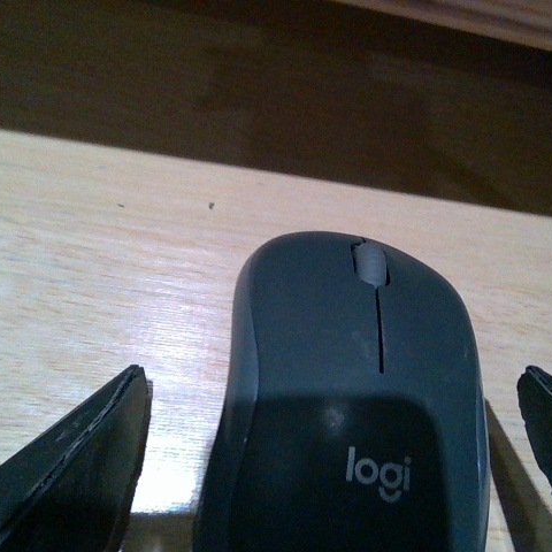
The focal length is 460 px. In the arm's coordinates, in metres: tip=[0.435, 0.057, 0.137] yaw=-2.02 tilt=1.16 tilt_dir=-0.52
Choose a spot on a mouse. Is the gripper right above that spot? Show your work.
Mouse: pixel (351, 445)
Where the gripper would land: (327, 384)
Offset right in the image ≈ 0.000 m
Offset up in the image ≈ -0.017 m
Image right, in the arm's axes = (cos(yaw), sin(yaw)) = (cos(-2.02), sin(-2.02)) = (-0.434, -0.901)
Image up, in the arm's axes = (-sin(yaw), cos(yaw)) = (0.901, -0.434)
Move = offset right × image right + offset up × image up = 0.000 × (-0.434, -0.901) + (-0.017) × (0.901, -0.434) = (-0.015, 0.007) m
New position = tip + move = (0.435, 0.057) + (-0.015, 0.007) = (0.420, 0.064) m
Distance to move = √((-0.015)² + 0.007²) = 0.017 m
Lined up (within 0.02 m)? 0.017 < 0.02, so yes
